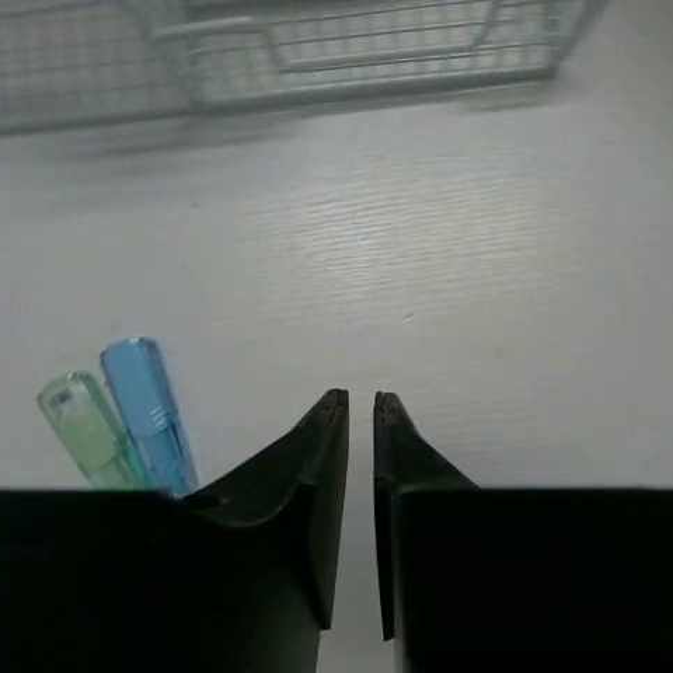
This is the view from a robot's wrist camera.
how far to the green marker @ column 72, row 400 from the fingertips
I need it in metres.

0.189 m

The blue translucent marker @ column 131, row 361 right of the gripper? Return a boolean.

false

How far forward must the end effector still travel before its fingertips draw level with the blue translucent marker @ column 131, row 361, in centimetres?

8.0 cm

